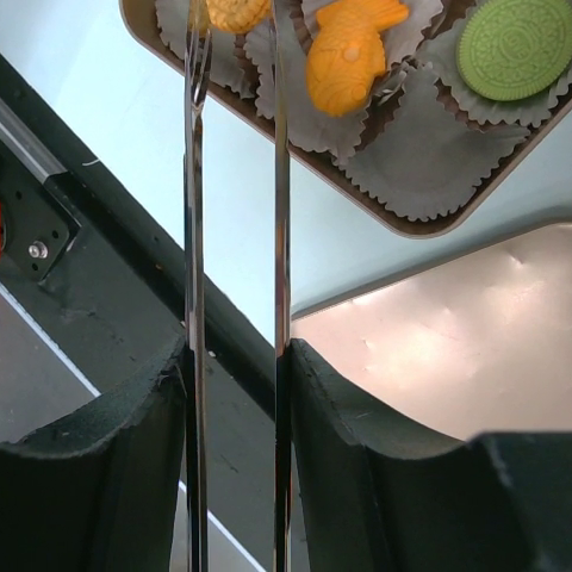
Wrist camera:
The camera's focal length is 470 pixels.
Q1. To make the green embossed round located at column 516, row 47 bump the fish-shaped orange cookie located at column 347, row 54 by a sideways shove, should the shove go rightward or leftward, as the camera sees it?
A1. Leftward.

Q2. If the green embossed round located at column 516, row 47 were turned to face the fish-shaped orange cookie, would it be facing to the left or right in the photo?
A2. Left.

